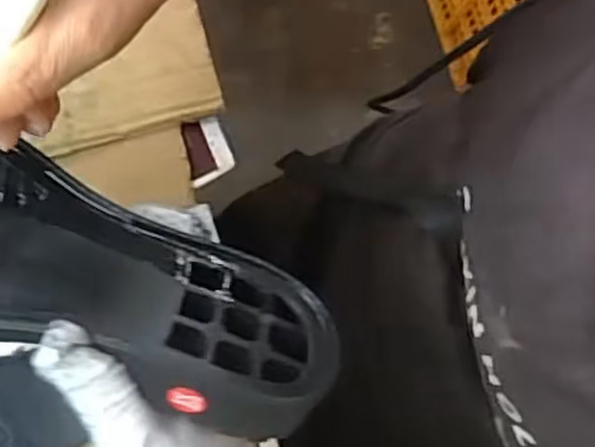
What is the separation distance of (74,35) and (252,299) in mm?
123

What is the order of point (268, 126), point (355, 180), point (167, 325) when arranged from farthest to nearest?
1. point (268, 126)
2. point (355, 180)
3. point (167, 325)

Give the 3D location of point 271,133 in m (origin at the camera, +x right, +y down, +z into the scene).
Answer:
(-0.047, -0.158, 1.258)

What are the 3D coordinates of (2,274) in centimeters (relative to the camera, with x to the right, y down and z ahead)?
(-10.9, 1.9, 26.2)

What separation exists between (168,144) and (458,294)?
19.4 cm

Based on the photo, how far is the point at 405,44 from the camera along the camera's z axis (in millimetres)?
1324

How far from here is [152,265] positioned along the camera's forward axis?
0.920ft

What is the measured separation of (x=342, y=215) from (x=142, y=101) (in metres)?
0.156

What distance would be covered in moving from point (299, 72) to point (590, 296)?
42.08 inches

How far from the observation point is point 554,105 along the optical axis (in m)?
0.268

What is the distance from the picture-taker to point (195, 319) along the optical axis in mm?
271

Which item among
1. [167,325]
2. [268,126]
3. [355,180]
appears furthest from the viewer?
[268,126]

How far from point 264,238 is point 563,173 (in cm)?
35.6

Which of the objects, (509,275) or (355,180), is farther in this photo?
(355,180)

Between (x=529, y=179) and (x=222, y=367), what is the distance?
12.7cm

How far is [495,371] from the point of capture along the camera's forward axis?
1.014 feet

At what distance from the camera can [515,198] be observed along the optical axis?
28.2 cm

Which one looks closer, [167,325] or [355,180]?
[167,325]

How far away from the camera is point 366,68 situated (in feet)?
4.261

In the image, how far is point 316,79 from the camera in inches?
50.38

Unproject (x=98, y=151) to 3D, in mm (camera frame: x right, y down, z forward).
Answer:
(-127, -46, 451)

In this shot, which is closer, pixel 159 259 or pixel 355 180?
pixel 159 259

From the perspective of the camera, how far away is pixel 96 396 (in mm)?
249
